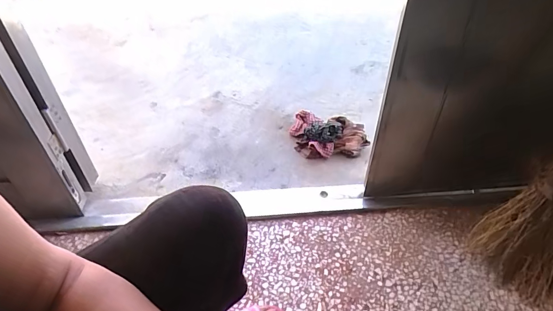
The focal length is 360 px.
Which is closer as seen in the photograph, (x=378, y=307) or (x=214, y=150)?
(x=378, y=307)

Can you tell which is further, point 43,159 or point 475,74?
point 475,74

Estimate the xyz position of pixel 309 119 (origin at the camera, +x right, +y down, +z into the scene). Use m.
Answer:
(0.119, -0.133, 1.307)

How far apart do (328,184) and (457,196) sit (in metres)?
0.381

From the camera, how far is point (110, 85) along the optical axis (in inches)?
60.58

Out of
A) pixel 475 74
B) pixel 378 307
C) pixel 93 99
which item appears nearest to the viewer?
pixel 378 307

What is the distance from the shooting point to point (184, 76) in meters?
1.606

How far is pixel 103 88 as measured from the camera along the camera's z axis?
1520mm

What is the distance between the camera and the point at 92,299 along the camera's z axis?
32.7 centimetres

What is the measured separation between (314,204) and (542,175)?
0.568 metres

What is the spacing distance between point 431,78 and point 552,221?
513 millimetres

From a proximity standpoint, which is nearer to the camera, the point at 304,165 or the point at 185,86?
the point at 304,165

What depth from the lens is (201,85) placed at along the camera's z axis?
151.8 centimetres

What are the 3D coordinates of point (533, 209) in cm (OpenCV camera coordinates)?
(58.4, 12.2, 81.2)

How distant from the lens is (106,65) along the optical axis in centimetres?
177.5

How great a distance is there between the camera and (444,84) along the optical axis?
110.8cm

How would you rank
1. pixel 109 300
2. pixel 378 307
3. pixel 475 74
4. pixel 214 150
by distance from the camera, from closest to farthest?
1. pixel 109 300
2. pixel 378 307
3. pixel 475 74
4. pixel 214 150

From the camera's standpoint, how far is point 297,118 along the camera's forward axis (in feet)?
4.383

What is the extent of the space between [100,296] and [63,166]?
720mm

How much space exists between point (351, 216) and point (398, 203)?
149 mm

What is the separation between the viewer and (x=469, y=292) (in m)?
0.831

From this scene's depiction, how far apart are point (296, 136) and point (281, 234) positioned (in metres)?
0.440

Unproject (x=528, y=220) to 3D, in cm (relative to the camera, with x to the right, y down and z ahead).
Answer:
(57.7, 14.8, 81.5)
